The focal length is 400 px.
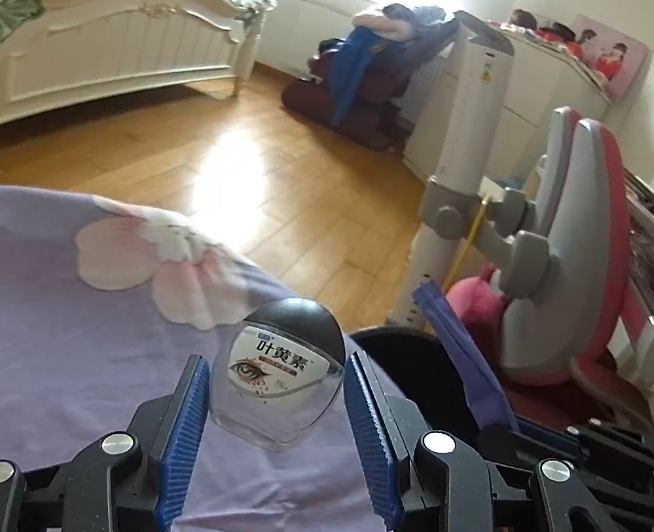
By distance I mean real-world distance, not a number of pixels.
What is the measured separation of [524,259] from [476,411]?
0.38 meters

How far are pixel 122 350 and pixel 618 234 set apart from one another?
512mm

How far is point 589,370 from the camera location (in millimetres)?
423

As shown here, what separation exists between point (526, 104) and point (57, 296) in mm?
2167

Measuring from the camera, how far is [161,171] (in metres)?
1.40

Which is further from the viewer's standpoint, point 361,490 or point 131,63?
point 131,63

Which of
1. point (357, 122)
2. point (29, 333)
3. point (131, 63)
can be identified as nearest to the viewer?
point (29, 333)

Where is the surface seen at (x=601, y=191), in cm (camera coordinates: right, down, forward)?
(33.6, -8.9, 40.3)

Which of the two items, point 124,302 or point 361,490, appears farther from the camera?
point 124,302

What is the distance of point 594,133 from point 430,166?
2018 mm

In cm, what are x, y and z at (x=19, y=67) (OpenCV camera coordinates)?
(-102.4, -70.0, 96.4)

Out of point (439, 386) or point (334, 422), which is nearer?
point (334, 422)

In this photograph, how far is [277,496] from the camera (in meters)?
0.18

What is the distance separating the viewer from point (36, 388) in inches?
6.25

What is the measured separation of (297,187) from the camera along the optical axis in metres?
1.72

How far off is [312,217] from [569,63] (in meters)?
1.48

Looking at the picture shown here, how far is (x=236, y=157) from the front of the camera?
1742mm

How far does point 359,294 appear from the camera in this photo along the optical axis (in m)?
1.29

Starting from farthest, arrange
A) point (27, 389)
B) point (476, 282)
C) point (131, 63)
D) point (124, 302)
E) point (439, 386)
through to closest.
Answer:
point (131, 63)
point (476, 282)
point (439, 386)
point (124, 302)
point (27, 389)

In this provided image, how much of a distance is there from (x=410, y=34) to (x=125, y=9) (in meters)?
1.62

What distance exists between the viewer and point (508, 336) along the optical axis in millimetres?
595

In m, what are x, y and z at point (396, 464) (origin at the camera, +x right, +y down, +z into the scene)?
(0.015, 0.040, 0.074)

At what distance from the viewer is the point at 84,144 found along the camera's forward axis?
1.35 metres
